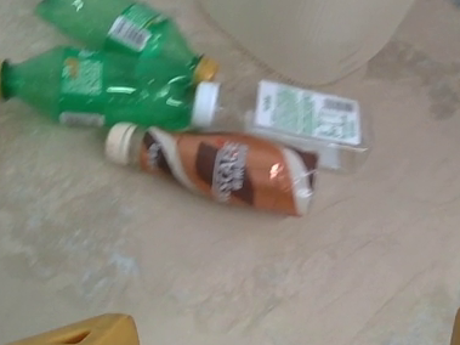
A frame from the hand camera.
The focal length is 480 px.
From the camera's view, which of left or right makes the statement 'the brown Nescafe bottle at pixel (237, 169) lies to the ___ of the green bottle at pixel (104, 20)' untrue? Return JSON.
Answer: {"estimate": "left"}
A curtain drawn across the picture starting from the left side would cover which first, the brown Nescafe bottle at pixel (237, 169) or the green bottle at pixel (104, 20)? Return JSON.
Answer: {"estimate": "the green bottle"}
